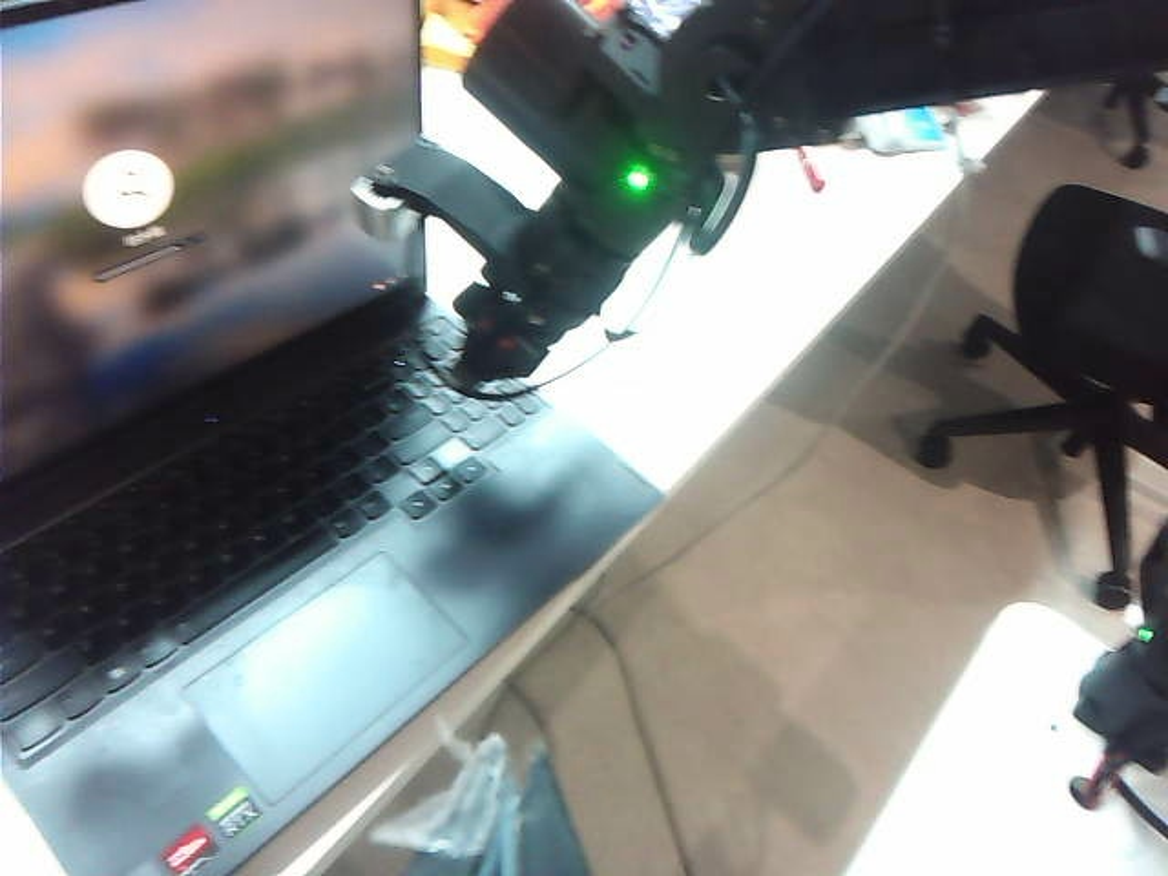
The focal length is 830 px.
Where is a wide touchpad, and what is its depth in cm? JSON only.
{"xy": [285, 703], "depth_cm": 41.3}
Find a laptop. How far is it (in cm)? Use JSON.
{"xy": [269, 533], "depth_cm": 46.9}
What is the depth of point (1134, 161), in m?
2.577
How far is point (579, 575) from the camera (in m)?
0.490
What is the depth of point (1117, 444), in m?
1.492
